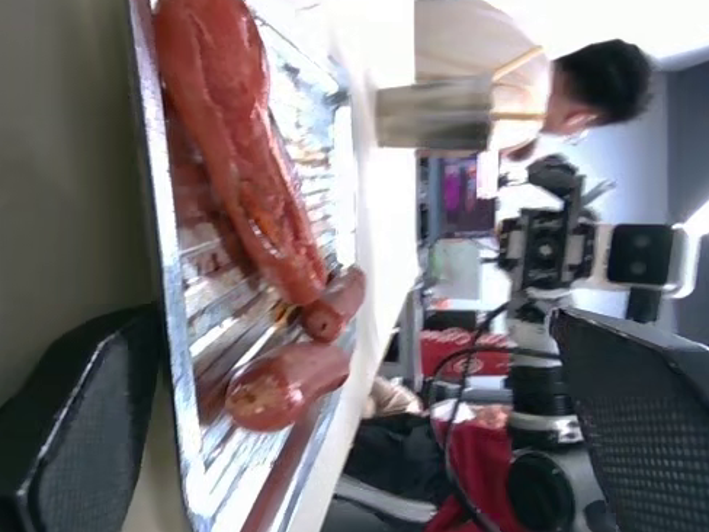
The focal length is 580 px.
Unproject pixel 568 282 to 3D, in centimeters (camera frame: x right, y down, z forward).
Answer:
(14.3, 1.1, 39.3)

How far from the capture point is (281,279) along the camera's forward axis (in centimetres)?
14.1

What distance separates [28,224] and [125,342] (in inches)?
0.95

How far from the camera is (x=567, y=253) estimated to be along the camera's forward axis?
15.40 inches

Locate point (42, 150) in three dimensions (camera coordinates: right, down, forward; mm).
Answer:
(-46, -17, 82)

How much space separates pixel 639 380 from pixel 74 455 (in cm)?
7.0

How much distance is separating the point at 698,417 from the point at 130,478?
0.07m

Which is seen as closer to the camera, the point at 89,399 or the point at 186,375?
the point at 89,399

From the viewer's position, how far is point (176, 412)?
0.09m

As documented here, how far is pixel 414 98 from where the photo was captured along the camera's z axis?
1.454 feet

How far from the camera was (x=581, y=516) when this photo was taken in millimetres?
398

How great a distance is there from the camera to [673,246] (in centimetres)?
35.7

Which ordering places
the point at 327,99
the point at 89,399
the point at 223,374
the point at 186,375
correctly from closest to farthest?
the point at 89,399 → the point at 186,375 → the point at 223,374 → the point at 327,99

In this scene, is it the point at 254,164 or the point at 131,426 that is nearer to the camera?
the point at 131,426

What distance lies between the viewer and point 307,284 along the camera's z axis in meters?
0.15

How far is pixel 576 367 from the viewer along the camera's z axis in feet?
0.32

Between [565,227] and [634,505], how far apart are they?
33.6 centimetres

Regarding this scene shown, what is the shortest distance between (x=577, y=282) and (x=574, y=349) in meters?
0.31

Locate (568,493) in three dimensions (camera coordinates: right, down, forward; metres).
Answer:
(0.147, 0.157, 0.399)

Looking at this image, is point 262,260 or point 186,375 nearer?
point 186,375

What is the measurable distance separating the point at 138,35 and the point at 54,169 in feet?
0.08

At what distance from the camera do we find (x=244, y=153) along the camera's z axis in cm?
10.7

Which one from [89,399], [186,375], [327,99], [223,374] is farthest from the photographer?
[327,99]
